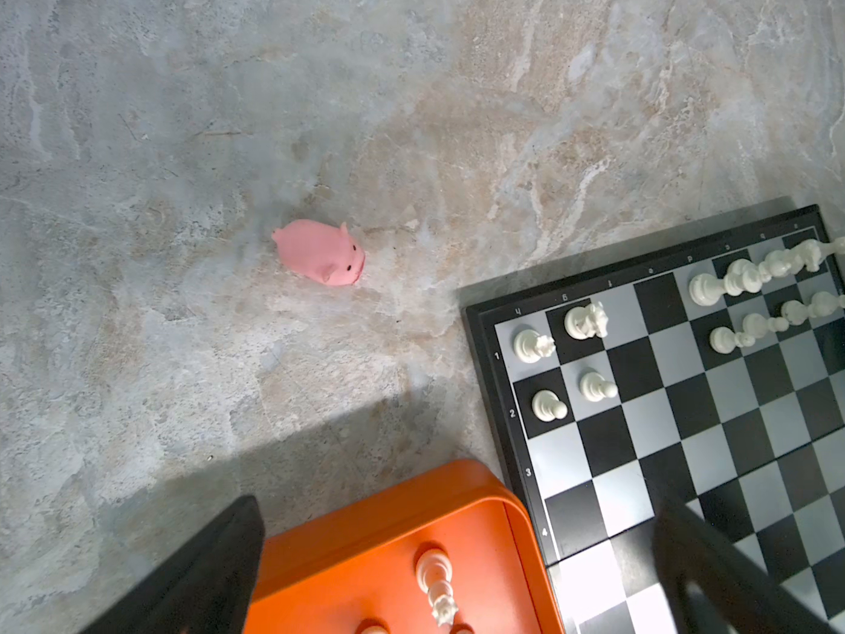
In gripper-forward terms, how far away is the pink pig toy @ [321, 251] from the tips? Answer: 0.142 meters
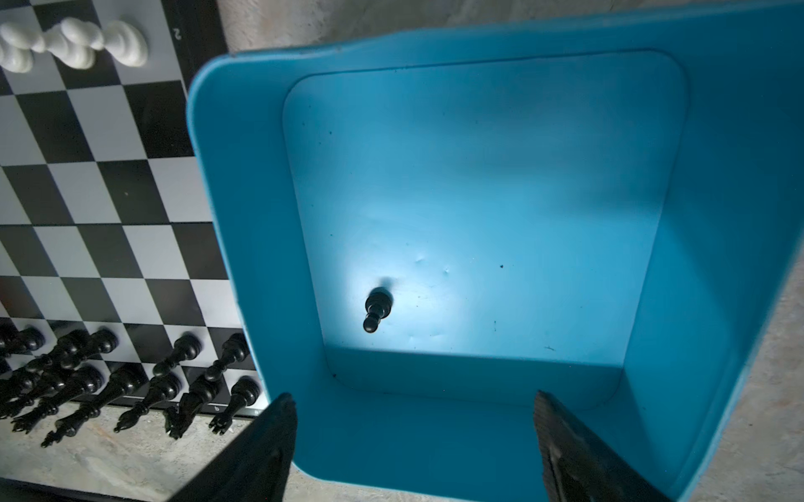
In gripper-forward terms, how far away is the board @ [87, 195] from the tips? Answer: 0.092 meters
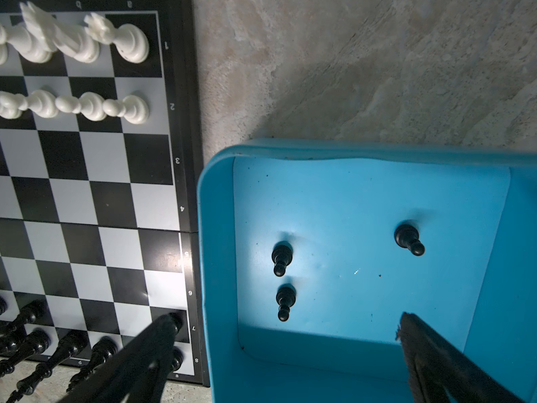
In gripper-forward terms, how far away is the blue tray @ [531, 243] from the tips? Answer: 0.043 meters
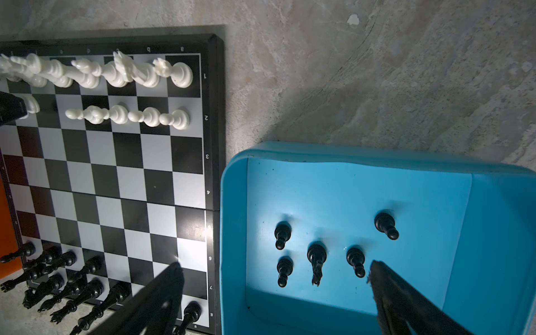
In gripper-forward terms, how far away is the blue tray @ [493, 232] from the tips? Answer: 0.032 meters
